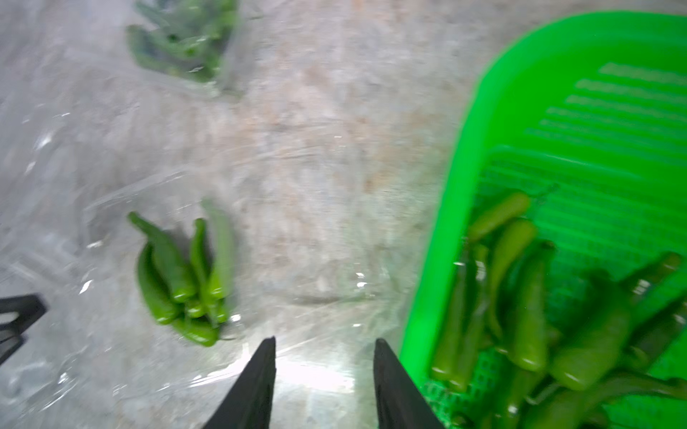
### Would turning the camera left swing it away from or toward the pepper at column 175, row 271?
Toward.

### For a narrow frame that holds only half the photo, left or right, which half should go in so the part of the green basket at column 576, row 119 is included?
Right.

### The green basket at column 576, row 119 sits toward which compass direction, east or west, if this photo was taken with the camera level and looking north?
East.

